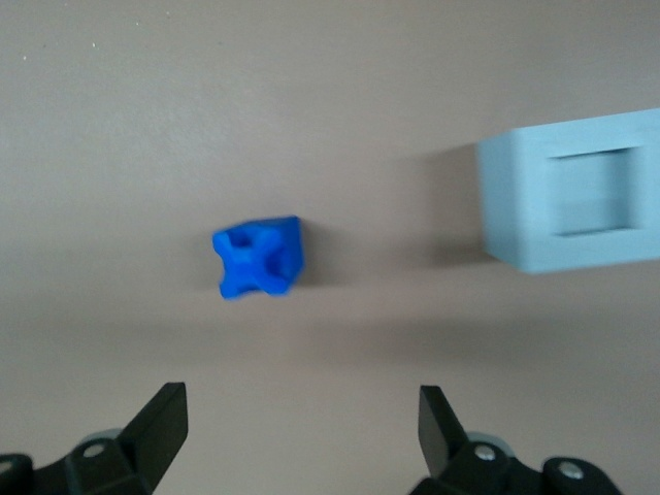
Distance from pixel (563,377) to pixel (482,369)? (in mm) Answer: 71 millimeters
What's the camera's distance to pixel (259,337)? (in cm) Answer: 35.2 centimeters
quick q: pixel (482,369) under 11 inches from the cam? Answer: No
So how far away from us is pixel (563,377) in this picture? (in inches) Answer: 13.5 inches
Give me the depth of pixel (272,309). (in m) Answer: 0.347 meters
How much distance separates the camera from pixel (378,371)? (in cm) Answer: 35.2 centimeters
